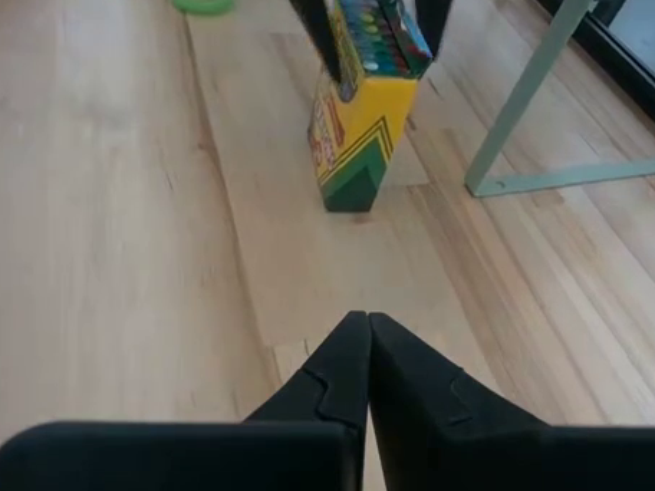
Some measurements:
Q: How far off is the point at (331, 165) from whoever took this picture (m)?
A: 0.262 metres or so.
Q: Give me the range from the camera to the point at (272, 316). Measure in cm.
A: It's about 23.6 centimetres away.
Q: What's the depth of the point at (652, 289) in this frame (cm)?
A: 29.5 centimetres, roughly.
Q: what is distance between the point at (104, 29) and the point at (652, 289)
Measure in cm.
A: My estimate is 42.6 centimetres.
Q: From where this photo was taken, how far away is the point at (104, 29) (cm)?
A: I'd estimate 34.9 centimetres.
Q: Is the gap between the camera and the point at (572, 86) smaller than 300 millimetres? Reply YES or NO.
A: NO
